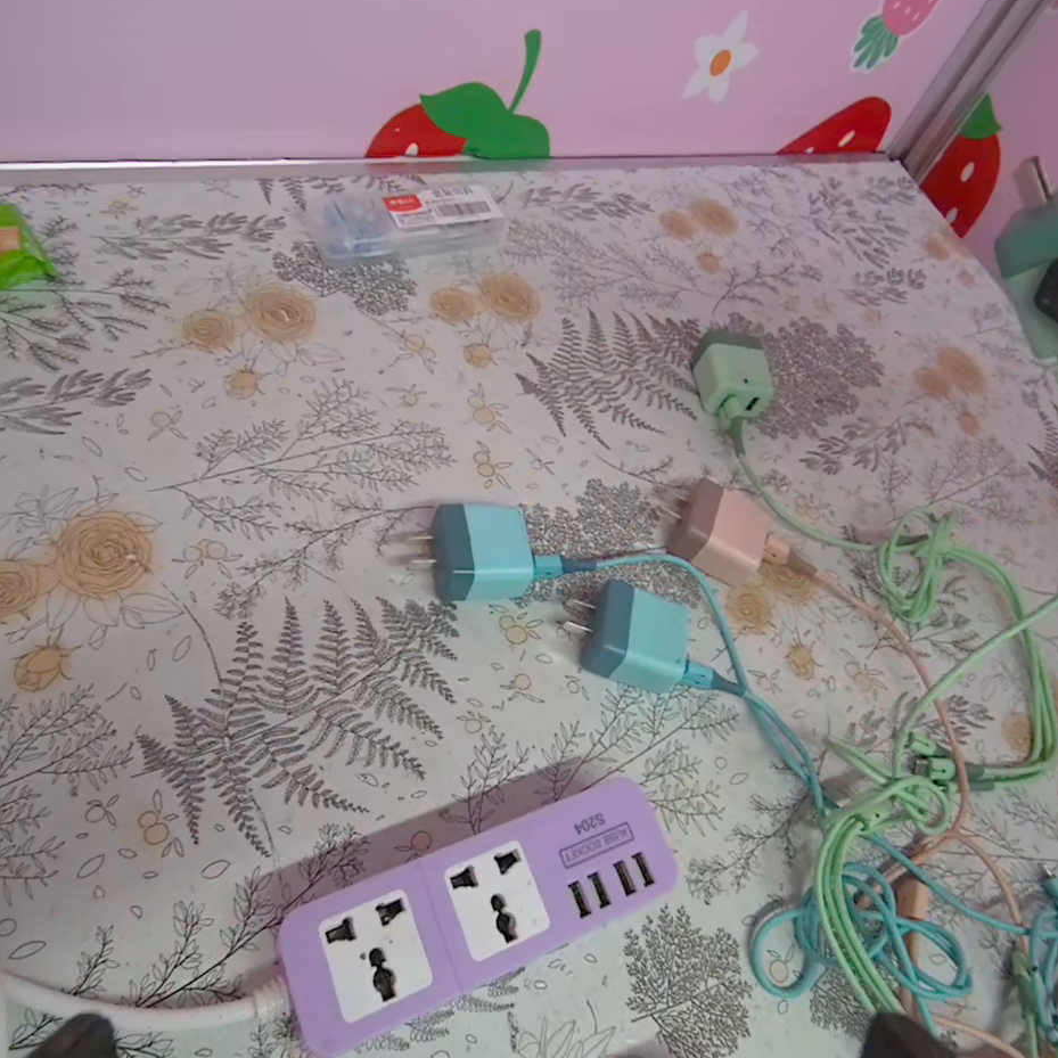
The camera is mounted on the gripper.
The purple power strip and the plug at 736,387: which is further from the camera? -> plug
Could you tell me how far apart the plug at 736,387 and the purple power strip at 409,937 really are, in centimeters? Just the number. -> 36.1
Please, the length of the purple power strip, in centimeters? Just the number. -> 15.9
